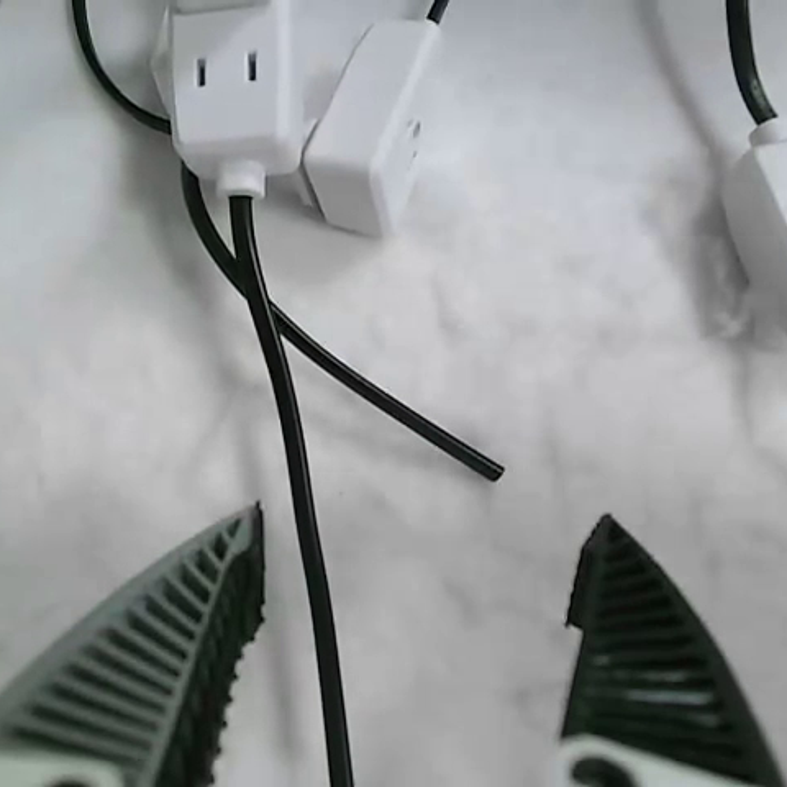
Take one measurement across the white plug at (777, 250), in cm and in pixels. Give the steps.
Real size ≈ 4.5 cm
Edge pixels: (777, 120), (777, 323)
Size in pixels = 323 − 120 = 203 px
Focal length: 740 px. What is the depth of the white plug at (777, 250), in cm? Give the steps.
Distance = focal length × real size / size in pixels = 740 × 4.5 / 203 = 16.4 cm
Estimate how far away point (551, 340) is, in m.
0.18
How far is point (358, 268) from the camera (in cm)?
18.8
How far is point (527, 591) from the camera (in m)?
0.17
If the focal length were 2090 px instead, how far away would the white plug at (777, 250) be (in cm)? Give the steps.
Distance = focal length × real size / size in pixels = 2090 × 4.5 / 203 = 46.3 cm
